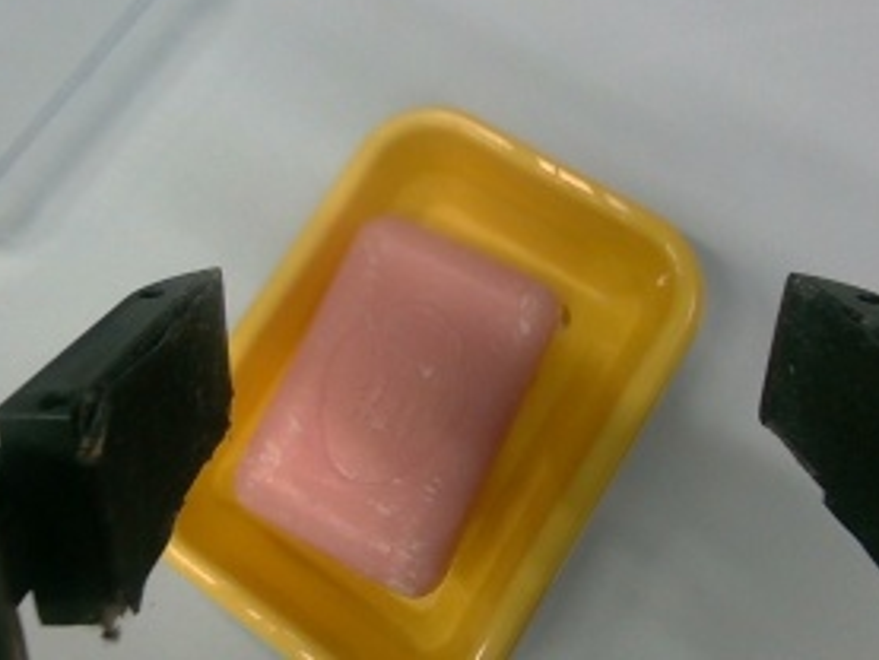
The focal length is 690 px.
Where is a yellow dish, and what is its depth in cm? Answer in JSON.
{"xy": [439, 172], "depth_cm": 18.6}
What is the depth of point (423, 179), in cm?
18.7
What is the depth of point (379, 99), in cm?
21.8
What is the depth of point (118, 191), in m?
0.220
